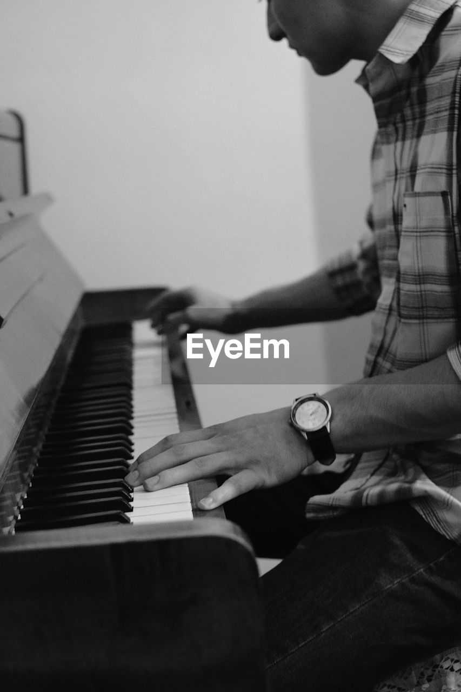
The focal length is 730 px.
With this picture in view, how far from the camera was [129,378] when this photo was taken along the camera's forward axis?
1.19 metres

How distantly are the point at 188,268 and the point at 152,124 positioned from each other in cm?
37

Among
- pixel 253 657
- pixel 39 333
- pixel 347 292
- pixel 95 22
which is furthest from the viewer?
pixel 95 22

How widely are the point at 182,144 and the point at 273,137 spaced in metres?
0.24

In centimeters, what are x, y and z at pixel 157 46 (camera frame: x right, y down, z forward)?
(-18, -73, 176)

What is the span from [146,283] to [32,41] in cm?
64

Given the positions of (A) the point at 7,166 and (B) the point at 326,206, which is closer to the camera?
(A) the point at 7,166

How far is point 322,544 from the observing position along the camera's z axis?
892mm

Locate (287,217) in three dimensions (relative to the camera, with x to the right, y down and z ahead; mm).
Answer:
(151, -338, 1912)

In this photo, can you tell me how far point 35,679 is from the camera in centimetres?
51

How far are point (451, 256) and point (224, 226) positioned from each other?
1039 mm

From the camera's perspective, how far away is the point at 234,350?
6.72 ft

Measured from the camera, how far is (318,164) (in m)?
1.90

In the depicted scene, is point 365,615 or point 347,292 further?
point 347,292

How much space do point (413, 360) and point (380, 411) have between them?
132mm

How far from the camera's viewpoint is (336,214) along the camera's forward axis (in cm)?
193

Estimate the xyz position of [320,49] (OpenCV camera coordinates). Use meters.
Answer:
(0.13, -0.44, 1.07)

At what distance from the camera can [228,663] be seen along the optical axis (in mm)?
519

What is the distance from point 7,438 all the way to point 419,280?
0.55 meters

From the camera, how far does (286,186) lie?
1892 mm

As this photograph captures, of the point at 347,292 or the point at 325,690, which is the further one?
the point at 347,292

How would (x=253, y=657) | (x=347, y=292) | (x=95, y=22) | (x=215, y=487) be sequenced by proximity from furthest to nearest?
1. (x=95, y=22)
2. (x=347, y=292)
3. (x=215, y=487)
4. (x=253, y=657)

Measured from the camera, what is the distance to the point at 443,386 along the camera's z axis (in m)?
0.84
